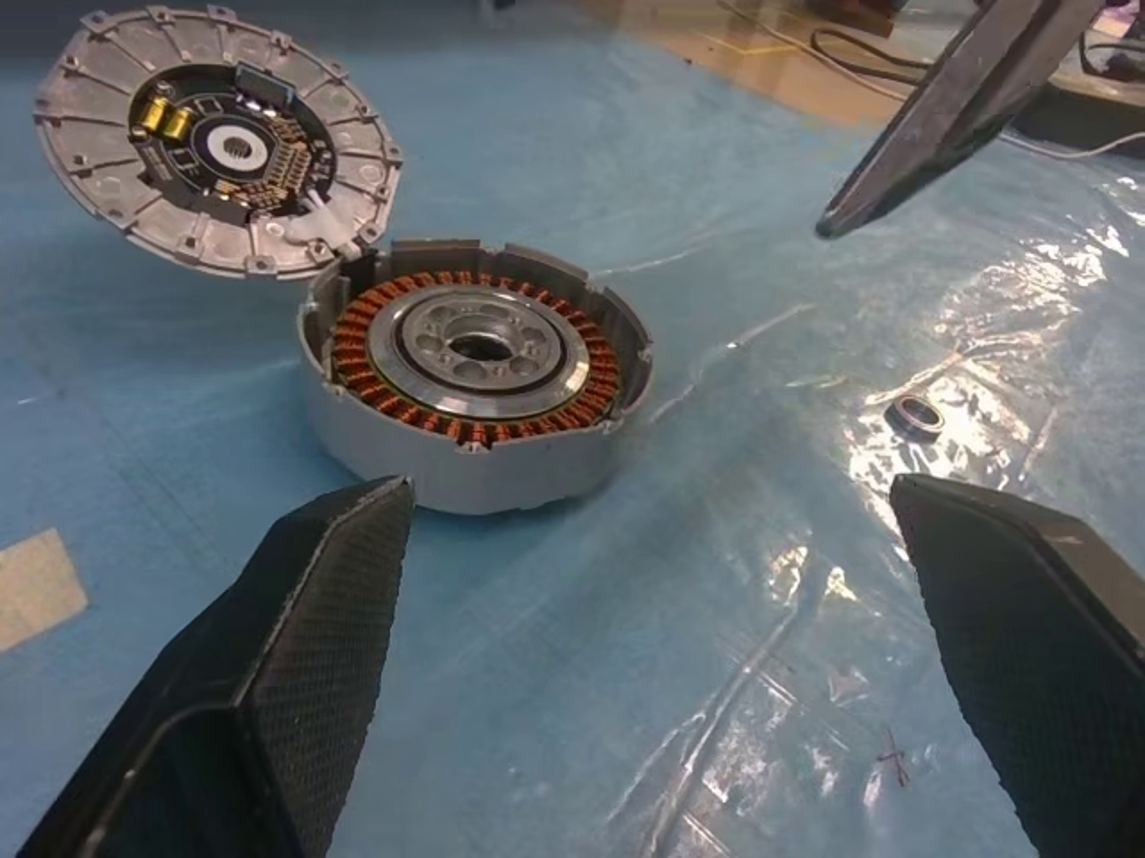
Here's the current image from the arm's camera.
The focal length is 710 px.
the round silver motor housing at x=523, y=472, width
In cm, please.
8.7 centimeters
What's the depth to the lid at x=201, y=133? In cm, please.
Roughly 19.3 centimeters from the viewpoint.
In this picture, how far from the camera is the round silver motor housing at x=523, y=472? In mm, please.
Somewhere near 166 millimeters.
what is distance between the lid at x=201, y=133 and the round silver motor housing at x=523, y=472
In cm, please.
That's roughly 13.3 centimeters.
